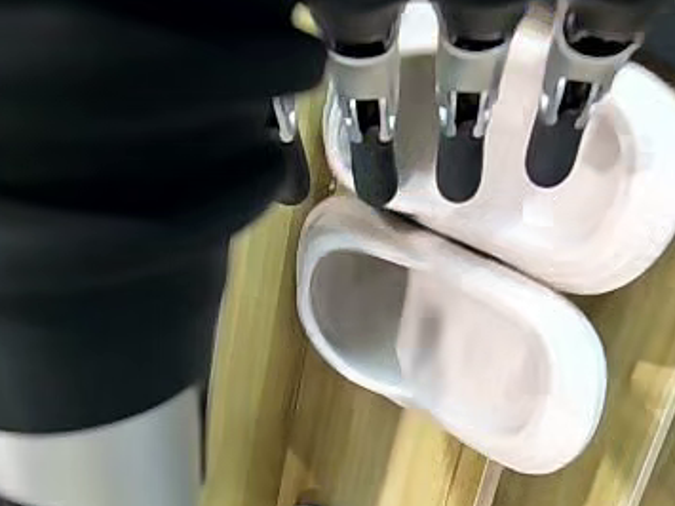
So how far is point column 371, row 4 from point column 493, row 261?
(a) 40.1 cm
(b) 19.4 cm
b
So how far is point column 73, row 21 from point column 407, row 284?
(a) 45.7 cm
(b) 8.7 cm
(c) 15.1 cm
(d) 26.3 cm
d
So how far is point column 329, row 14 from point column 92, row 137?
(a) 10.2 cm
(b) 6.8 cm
b
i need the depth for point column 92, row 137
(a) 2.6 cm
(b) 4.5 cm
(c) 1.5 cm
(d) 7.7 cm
b
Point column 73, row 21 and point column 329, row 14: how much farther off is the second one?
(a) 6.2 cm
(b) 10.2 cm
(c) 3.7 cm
a
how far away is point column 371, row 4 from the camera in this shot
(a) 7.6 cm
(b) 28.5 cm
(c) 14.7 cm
a
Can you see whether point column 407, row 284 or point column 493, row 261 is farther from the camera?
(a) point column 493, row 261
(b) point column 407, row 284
b
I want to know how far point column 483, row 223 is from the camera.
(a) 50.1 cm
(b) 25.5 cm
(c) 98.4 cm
b
